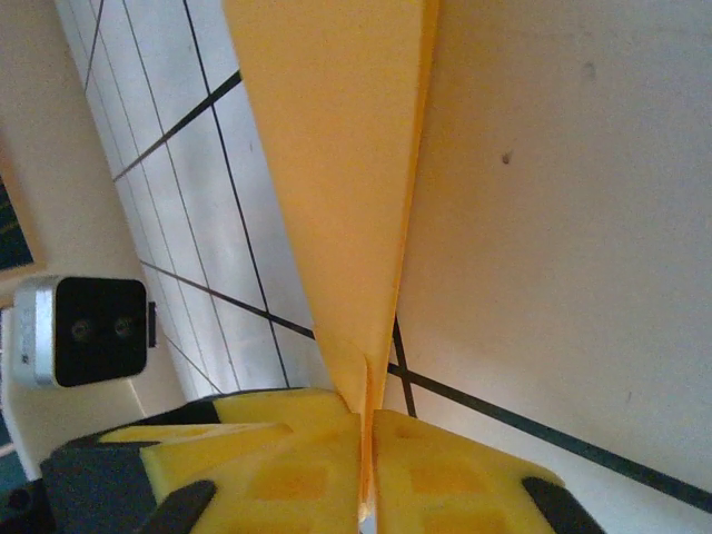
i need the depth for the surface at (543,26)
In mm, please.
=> I'd say 66 millimeters.
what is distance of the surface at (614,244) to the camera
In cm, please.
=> Approximately 6.8 centimeters.
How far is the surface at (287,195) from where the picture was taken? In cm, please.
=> That's 14.8 centimeters.
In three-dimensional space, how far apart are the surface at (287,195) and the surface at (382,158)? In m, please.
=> Around 0.052 meters.
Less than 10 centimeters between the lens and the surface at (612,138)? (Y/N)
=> Y
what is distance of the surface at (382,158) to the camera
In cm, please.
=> Its depth is about 10.5 centimeters.
